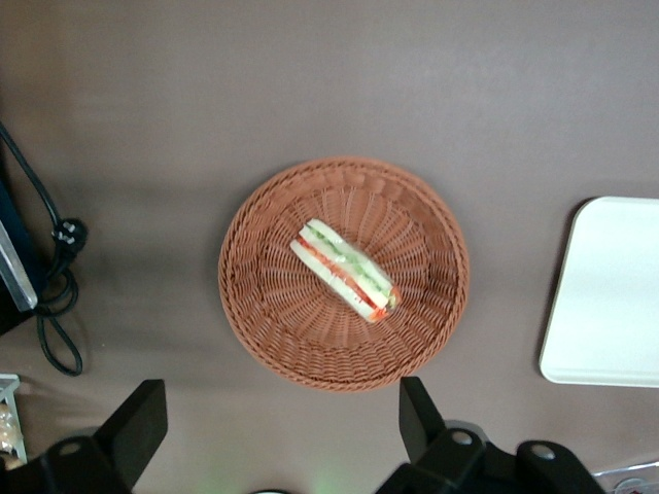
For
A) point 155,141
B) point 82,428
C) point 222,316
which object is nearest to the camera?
point 155,141

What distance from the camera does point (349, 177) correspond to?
0.455 m

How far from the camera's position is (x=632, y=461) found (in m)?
0.613

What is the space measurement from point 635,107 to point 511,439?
1.582 ft

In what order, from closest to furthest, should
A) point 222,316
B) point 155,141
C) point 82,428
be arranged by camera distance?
point 155,141 < point 222,316 < point 82,428

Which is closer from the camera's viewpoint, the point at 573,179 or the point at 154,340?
the point at 573,179

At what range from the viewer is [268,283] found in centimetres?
51.2

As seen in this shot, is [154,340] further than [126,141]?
Yes

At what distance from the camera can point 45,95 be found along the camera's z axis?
45.9 centimetres

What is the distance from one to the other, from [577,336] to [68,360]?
0.709 meters

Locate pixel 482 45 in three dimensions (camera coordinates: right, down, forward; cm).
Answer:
(16.8, -23.1, 44.3)

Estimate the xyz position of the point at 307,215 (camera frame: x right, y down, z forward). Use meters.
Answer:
(-0.030, -0.045, 0.487)

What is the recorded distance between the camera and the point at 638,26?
0.438 metres

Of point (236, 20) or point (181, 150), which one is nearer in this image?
point (236, 20)

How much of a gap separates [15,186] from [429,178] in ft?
1.666

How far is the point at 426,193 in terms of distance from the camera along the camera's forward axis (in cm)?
43.7

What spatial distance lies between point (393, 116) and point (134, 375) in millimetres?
499

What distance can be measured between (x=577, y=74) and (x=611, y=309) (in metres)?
0.307

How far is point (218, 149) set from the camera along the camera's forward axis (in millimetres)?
477

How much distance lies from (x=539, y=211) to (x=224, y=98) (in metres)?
0.406

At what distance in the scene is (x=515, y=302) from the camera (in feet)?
1.756

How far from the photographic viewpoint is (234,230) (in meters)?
0.448

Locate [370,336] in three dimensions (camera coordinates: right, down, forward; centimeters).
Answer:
(5.1, 11.2, 53.5)
